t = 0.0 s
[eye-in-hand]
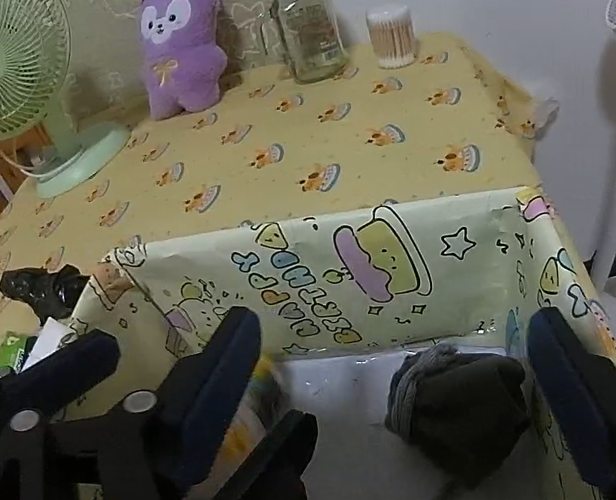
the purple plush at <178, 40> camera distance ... 52.8 cm.
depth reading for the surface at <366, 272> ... 17.7 cm.
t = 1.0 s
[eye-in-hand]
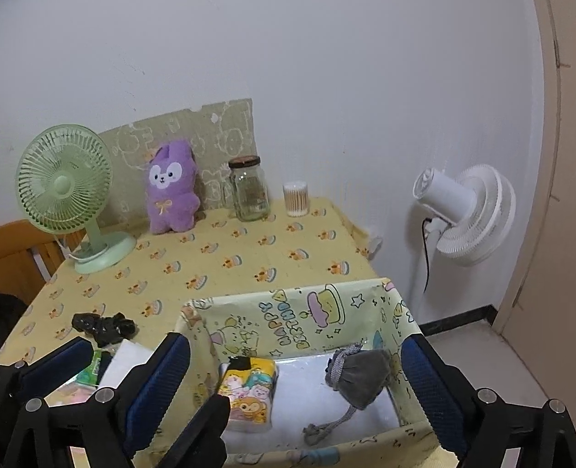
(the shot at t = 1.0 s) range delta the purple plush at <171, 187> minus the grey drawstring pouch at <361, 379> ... 39.9 cm.
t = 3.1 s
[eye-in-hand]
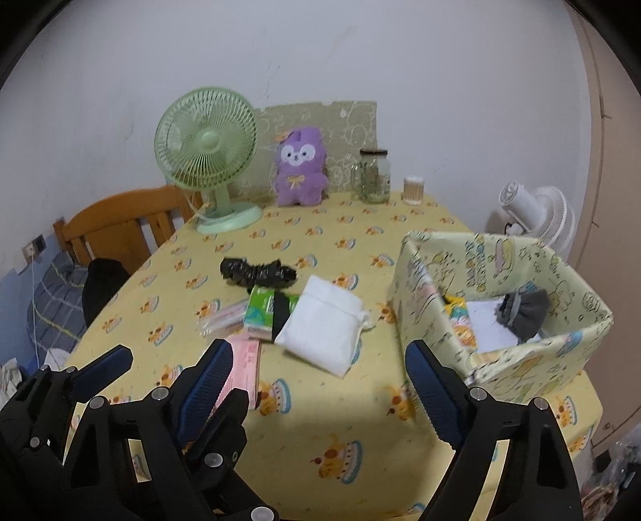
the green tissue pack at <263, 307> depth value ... 24.7 cm.
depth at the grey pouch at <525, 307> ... 19.9 cm.
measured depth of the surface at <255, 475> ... 13.9 cm.
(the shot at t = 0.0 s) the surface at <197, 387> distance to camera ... 8.9 cm.
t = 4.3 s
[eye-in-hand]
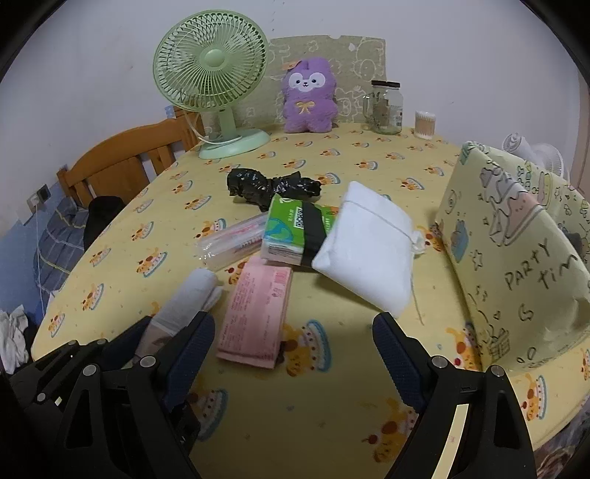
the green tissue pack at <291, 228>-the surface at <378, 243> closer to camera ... The surface at <378, 243>.
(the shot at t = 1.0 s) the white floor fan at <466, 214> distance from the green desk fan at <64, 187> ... 89.8 cm.
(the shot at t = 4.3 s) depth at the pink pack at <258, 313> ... 14.6 cm.
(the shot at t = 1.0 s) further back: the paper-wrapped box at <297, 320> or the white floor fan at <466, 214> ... The white floor fan.
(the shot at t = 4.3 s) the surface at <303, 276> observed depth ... 17.9 cm.
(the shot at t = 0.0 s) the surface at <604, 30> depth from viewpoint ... 52.5 cm.
